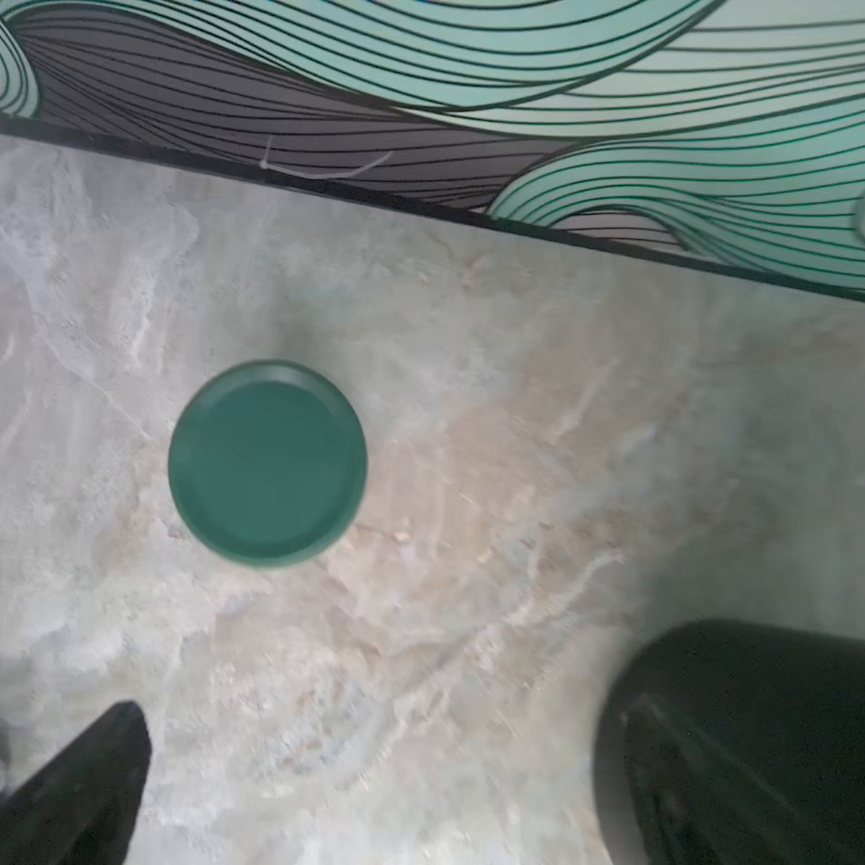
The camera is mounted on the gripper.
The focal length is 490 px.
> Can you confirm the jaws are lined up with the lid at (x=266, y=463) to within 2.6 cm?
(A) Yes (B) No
(B) No
